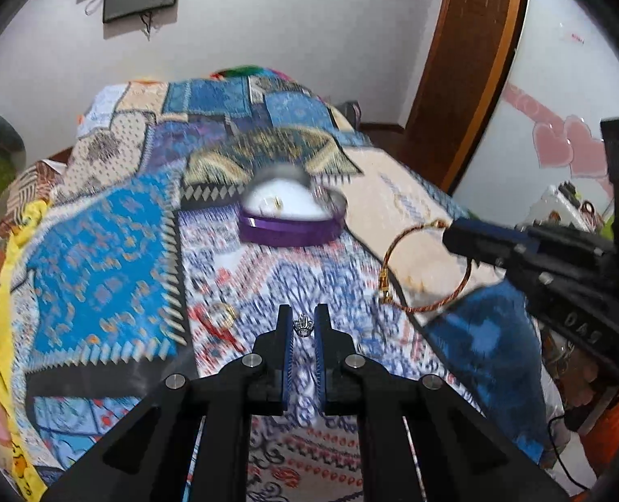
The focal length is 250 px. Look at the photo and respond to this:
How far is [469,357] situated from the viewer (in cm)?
14.7

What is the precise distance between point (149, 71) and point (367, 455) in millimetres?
1572

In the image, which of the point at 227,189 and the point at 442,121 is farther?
the point at 442,121

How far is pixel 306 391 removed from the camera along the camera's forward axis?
14.5 centimetres

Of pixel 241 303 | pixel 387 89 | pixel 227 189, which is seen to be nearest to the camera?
pixel 241 303

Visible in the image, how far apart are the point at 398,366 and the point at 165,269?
0.650 ft

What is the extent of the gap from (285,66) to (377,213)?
1498 mm

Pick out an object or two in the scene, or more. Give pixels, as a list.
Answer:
- red-and-gold cord bracelet (422,268)
- small silver ring (305,326)

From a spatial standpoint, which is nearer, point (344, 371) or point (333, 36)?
point (344, 371)

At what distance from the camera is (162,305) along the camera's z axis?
16.4cm

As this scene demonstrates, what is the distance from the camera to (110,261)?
17.7 centimetres

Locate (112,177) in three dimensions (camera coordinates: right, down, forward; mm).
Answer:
(-392, -148, 369)

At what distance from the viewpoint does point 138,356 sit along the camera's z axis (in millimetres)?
136

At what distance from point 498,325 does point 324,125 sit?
66.6 cm

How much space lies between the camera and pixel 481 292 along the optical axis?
0.601 feet

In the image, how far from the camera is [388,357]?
160mm

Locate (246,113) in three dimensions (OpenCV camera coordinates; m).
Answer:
(-0.171, -0.377, 0.595)

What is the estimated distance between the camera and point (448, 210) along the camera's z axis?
31.8 centimetres
